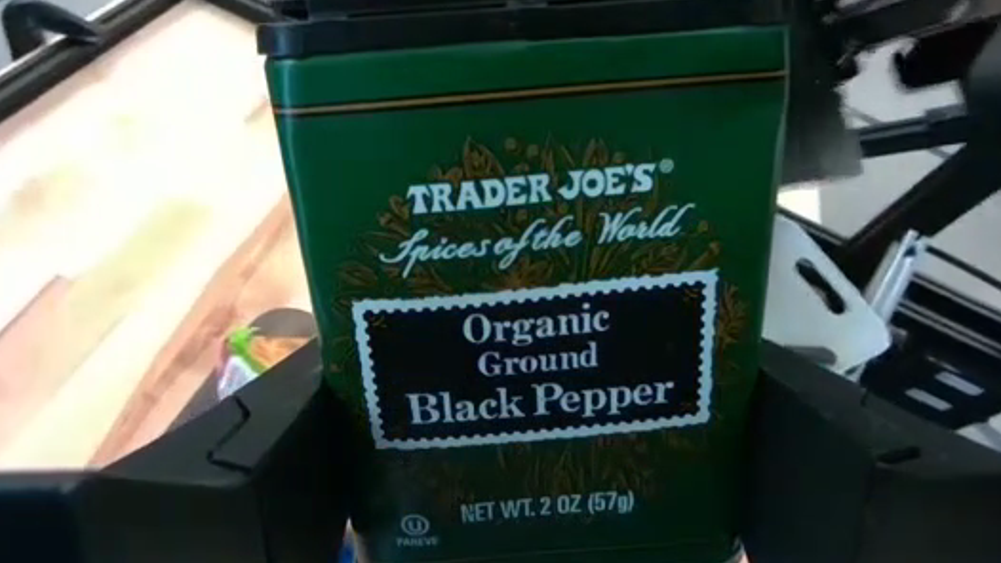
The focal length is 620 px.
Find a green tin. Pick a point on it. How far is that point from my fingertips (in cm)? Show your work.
Where the fingertips would meet: pixel (527, 342), depth: about 11.0 cm
Green tin: pixel (520, 267), depth: about 7.0 cm
Forward = object depth - fingertip depth = 7.0 - 11.0 = -4.0 cm
Right of the fingertips: about -0.4 cm
Down from the fingertips: about -1.5 cm
Straight-line distance = sqrt(forward^2 + right^2 + down^2) = sqrt((-4.0)^2 + (-0.4)^2 + (-1.5)^2) = 4.3 cm
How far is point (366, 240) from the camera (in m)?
0.069
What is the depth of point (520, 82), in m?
0.064
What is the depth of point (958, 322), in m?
0.635
